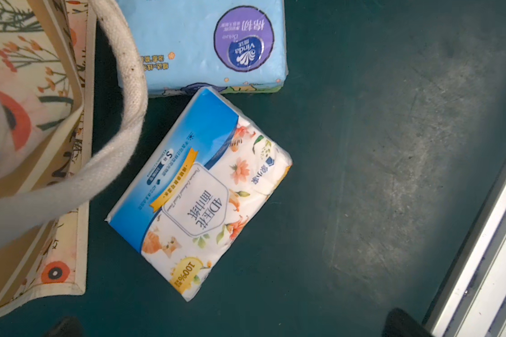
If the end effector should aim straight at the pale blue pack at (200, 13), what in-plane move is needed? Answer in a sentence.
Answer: To line the gripper up with the pale blue pack at (200, 13), it should move 0.023 meters to the left and 0.064 meters up.
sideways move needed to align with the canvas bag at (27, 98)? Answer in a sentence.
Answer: To line the gripper up with the canvas bag at (27, 98), it needs to move 0.097 meters to the left.
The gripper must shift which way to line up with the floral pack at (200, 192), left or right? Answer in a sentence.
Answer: In the photo, the floral pack at (200, 192) is found to the left of the gripper.
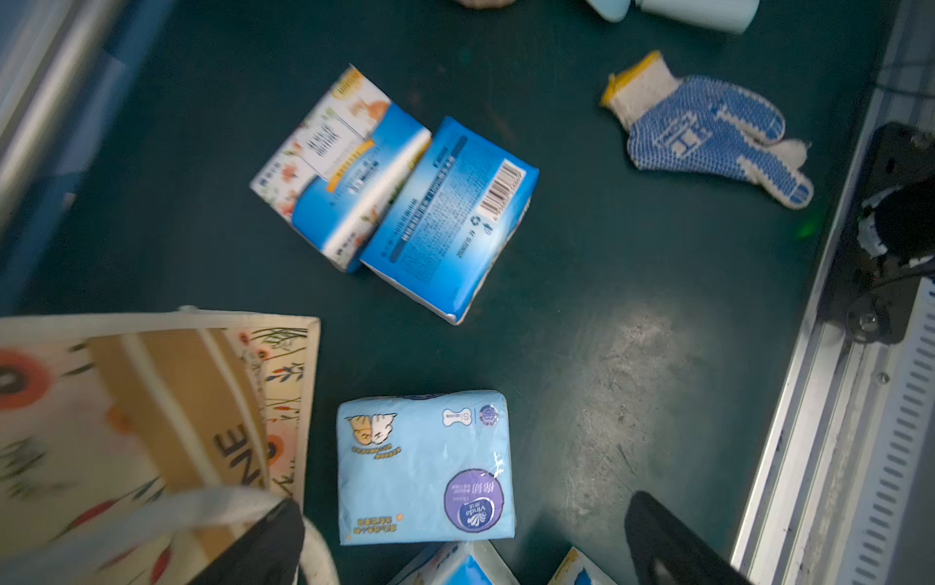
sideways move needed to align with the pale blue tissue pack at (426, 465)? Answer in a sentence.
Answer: To line the gripper up with the pale blue tissue pack at (426, 465), it needs to move 0.028 meters to the left.
